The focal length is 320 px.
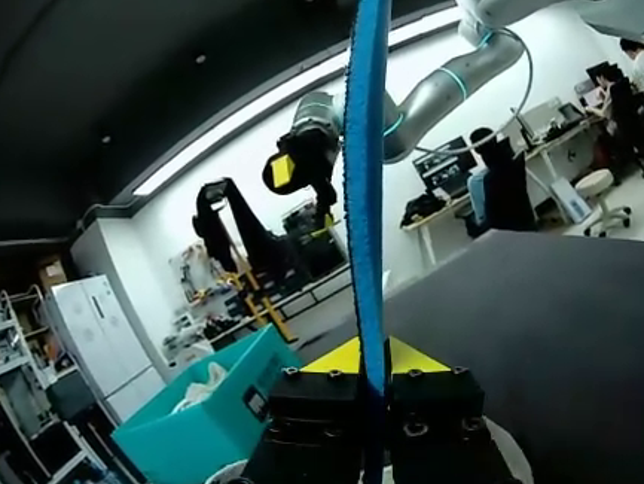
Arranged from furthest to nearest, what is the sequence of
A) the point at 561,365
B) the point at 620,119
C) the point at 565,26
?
the point at 565,26 > the point at 620,119 > the point at 561,365

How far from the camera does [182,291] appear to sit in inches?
136.76

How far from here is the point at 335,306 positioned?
126.57 inches

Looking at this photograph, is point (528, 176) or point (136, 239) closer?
point (528, 176)

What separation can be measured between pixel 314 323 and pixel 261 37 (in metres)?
3.07

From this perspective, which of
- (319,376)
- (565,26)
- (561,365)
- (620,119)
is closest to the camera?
(319,376)

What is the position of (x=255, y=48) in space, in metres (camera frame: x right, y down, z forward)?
(-0.784, -1.978, 2.797)

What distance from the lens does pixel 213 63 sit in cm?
284.3

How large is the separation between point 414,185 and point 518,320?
279.9cm

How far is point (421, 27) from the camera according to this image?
2.71 metres

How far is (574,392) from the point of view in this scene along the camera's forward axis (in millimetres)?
197

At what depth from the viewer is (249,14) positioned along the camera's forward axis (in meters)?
2.48

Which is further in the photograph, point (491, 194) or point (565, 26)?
point (565, 26)

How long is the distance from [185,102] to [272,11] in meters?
1.32

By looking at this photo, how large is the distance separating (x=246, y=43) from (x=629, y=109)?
407.3 centimetres

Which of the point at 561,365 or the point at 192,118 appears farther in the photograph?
the point at 192,118

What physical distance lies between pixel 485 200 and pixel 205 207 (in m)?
2.10

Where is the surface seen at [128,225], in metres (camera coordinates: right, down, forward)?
(-2.518, -0.157, 3.504)

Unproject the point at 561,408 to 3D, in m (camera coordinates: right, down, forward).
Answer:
(0.207, 0.161, 0.194)

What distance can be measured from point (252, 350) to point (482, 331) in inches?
16.25

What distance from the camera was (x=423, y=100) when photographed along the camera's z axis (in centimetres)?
59.4

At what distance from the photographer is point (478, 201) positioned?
199.3 centimetres

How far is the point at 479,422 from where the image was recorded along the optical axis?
0.07 metres
